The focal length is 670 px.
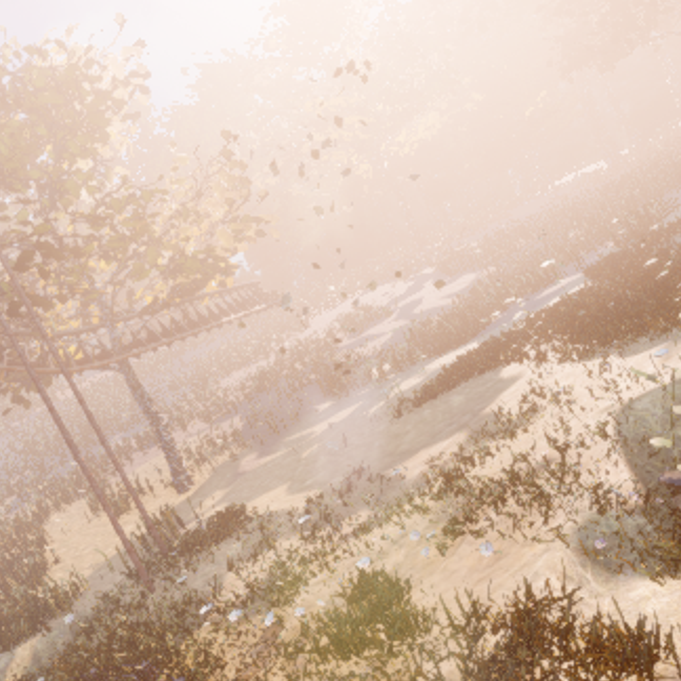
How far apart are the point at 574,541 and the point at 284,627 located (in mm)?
5424

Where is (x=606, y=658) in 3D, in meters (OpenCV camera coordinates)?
(2.64, 3.15, 6.91)

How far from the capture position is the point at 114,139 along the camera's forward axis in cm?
3072

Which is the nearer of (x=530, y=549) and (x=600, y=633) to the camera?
(x=600, y=633)

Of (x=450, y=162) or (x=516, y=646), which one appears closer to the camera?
(x=516, y=646)

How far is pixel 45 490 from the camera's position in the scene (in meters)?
38.4

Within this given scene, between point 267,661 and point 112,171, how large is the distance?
2582cm

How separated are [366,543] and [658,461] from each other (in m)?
5.28

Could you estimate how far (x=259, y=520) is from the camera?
18.3 metres

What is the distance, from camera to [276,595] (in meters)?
13.1

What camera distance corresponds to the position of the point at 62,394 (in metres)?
78.2

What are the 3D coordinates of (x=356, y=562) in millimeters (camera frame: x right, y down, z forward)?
(284, 4013, 12528)

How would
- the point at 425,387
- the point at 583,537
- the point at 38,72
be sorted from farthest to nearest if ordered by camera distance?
the point at 38,72
the point at 425,387
the point at 583,537

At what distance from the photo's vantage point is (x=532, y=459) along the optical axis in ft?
37.3

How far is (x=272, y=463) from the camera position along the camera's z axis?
87.2ft

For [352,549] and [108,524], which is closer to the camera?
[352,549]

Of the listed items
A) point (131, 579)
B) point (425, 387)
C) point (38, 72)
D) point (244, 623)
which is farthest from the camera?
point (38, 72)

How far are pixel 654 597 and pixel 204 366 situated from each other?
48638 millimetres

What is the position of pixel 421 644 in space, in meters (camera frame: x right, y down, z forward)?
(0.96, 3.58, 8.22)

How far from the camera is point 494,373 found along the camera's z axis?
63.3 ft

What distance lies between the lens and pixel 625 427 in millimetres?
10251

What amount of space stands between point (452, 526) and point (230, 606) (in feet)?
16.6

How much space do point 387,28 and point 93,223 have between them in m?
46.9
